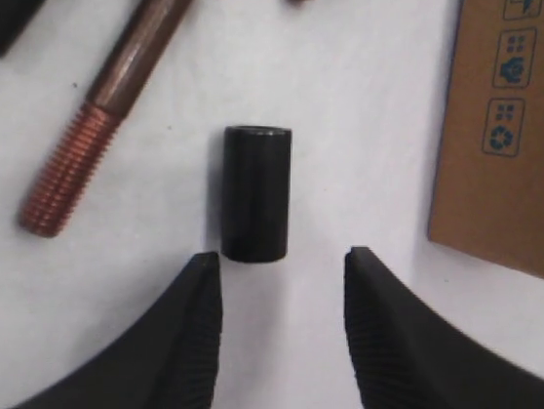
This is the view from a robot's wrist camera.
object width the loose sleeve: 1.8 centimeters
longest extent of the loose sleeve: 3.5 centimeters
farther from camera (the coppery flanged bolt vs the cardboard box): The cardboard box
